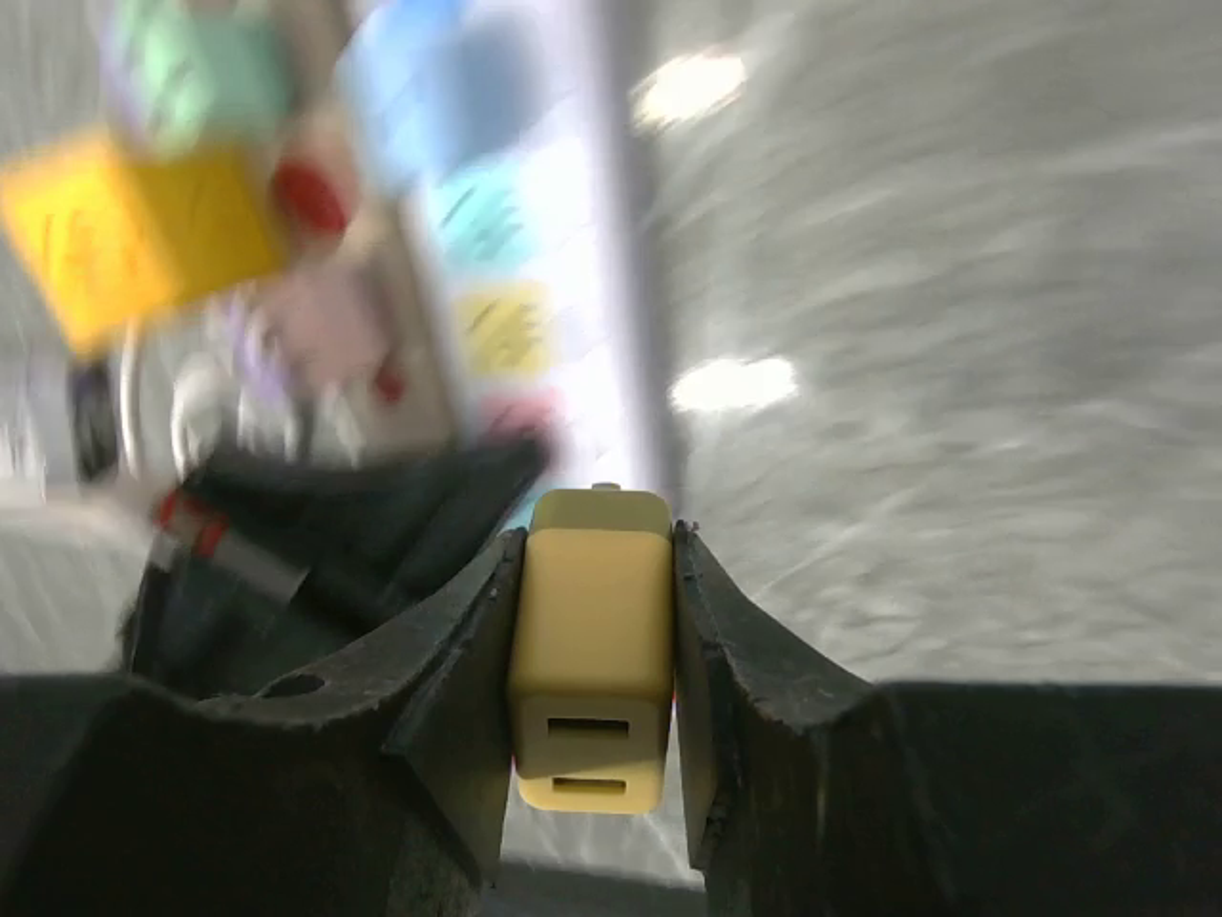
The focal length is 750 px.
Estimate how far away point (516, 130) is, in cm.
25.0
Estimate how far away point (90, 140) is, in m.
0.352
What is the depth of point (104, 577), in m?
0.527
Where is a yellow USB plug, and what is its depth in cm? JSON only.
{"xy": [592, 669], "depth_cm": 11.5}
